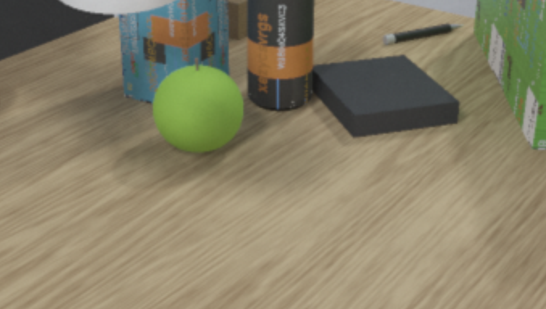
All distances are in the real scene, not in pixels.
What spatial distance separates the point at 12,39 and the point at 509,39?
729 millimetres

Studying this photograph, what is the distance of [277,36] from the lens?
82.5 cm

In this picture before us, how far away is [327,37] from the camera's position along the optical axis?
103.5cm

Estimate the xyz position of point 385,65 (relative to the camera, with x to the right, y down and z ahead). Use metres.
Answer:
(0.108, -0.086, 0.906)

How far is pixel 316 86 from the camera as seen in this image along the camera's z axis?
89.1cm

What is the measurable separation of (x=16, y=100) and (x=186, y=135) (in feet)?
0.696

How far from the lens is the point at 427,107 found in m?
0.826

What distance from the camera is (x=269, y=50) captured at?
83.3 centimetres

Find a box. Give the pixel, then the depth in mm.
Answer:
(382, 95), 843 mm

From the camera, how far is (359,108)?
0.818 metres

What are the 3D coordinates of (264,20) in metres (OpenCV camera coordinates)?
(-0.007, -0.117, 0.822)

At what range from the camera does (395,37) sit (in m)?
1.014

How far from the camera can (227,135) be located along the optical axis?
30.40 inches

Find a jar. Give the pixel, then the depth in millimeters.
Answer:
(281, 24), 820 millimeters
